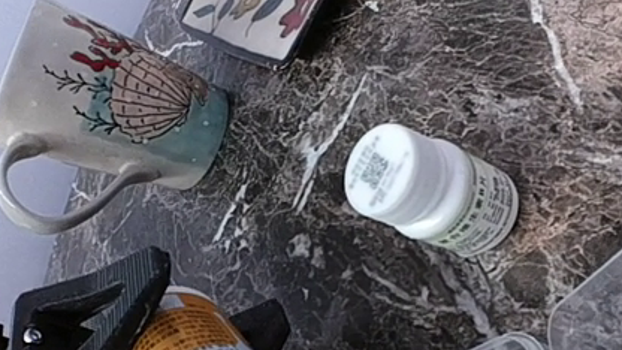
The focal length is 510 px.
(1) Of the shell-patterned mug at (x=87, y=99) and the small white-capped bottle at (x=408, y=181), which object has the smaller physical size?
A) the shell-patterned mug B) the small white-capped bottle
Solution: B
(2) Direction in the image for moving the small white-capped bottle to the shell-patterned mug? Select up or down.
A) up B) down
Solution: A
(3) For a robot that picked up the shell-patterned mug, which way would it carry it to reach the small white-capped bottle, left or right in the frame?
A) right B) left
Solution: A
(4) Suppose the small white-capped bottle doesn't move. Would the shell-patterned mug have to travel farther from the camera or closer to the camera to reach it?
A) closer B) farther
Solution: A
